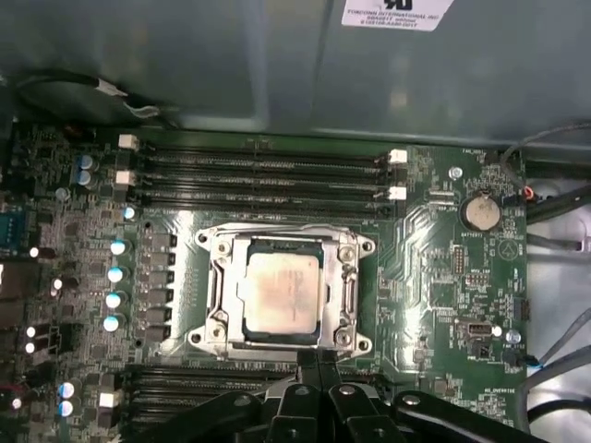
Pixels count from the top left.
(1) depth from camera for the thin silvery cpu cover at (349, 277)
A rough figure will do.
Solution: approx. 20 centimeters
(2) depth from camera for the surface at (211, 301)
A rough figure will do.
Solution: approx. 20 centimeters
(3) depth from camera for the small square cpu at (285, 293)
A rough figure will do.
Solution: approx. 20 centimeters
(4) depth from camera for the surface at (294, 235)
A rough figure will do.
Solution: approx. 21 centimeters
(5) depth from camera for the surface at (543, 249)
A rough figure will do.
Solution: approx. 23 centimeters
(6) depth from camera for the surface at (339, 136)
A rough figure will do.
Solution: approx. 21 centimeters
